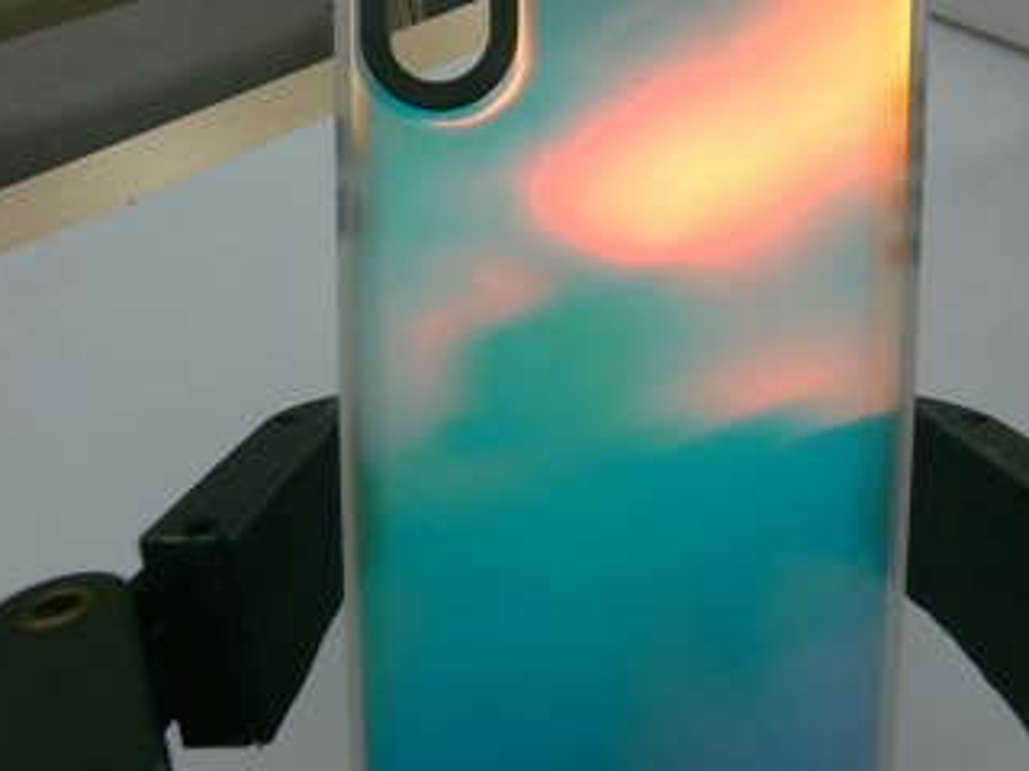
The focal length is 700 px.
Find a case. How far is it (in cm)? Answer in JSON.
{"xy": [628, 403], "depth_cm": 7.8}
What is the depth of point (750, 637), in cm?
8.1
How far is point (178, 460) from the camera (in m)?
0.23
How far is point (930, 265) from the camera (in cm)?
26.0
